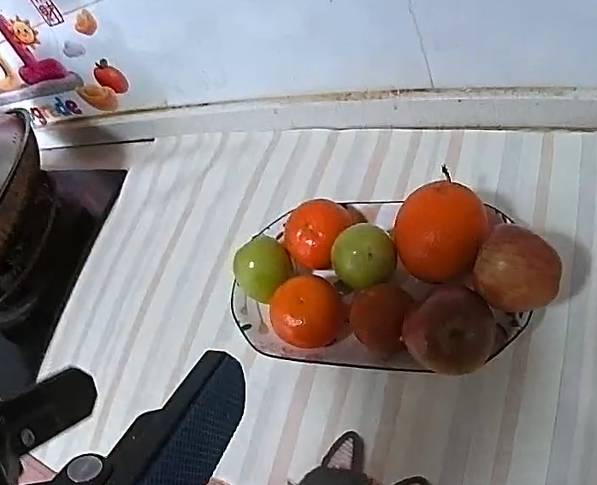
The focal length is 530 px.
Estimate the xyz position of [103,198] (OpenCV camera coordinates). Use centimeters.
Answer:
(-28.9, -5.9, 73.8)

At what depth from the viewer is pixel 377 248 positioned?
1.363ft

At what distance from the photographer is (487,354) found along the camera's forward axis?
348 millimetres

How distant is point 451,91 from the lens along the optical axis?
510 millimetres

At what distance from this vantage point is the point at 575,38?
0.397m

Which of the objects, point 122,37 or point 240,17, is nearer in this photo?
point 240,17

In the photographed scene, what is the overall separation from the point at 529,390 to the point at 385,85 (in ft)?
1.121

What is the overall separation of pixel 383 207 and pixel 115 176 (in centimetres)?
44.4

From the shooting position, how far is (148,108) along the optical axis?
73.1 centimetres

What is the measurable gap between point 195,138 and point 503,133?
1.346 feet

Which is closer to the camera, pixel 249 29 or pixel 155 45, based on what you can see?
pixel 249 29

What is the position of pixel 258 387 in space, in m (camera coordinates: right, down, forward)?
(-0.041, 0.132, 0.476)

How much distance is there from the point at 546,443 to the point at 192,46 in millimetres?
544

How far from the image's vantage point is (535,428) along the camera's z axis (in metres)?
0.352

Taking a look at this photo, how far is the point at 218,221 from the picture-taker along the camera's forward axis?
23.99 inches

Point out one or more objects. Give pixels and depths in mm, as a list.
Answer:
- white oval plate (250, 323): 488 mm
- small dark red fruit (378, 317): 397 mm

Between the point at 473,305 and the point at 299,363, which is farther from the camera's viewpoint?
the point at 299,363

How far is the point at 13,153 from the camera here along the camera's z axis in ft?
2.016
